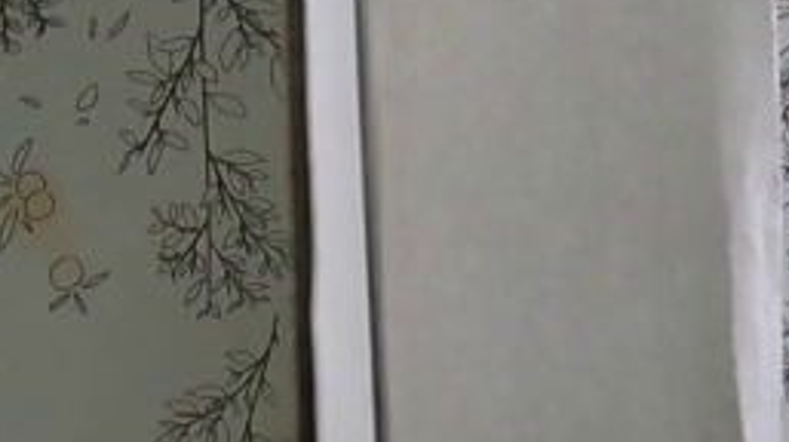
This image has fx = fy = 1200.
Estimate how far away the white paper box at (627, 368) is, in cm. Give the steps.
Actual span ≈ 2.3 cm
Opposite edges: (381, 377), (777, 363)
Span in the image = √((777 − 381)² + (377 − 363)²) = 396 px
Depth = focal length × actual span / span in the image = 1200 × 2.3 / 396 = 7.0 cm
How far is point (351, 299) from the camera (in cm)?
6.7
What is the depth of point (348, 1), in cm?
6.8
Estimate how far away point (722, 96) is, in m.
0.07
